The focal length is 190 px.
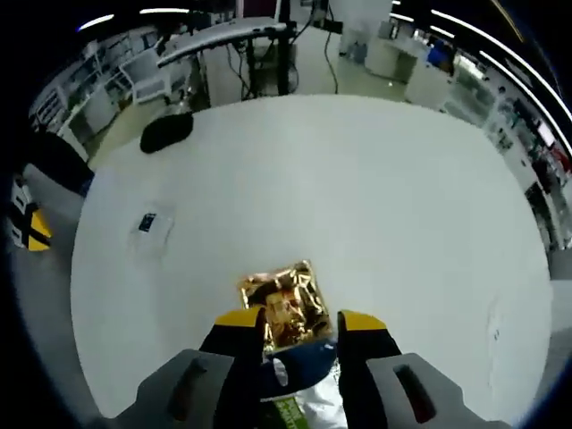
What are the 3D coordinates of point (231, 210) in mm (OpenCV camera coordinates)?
(-65, -13, 177)

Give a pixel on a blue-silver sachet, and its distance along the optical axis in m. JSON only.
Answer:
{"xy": [304, 362], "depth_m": 0.118}

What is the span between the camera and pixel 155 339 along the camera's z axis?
11.3cm

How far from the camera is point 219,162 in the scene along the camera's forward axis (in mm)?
204

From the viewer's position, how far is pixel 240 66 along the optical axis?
1.075 metres

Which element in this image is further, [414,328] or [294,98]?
[294,98]

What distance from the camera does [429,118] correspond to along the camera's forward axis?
0.322 metres

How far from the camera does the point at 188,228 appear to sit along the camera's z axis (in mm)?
165

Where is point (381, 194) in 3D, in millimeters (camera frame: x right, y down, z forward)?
(93, -33, 198)

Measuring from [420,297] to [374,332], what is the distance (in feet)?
0.359

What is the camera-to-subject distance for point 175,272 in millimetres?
145

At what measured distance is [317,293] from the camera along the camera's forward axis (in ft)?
0.483

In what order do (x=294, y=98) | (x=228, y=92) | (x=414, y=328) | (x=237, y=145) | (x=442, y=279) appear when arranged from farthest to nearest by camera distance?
(x=228, y=92), (x=294, y=98), (x=237, y=145), (x=442, y=279), (x=414, y=328)

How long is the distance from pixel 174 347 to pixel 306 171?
0.224 meters

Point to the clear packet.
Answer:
(152, 223)

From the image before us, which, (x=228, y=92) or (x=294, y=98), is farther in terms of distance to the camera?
(x=228, y=92)

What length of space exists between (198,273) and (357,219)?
0.516 feet

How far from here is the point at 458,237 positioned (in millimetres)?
182

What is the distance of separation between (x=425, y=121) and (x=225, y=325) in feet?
1.579
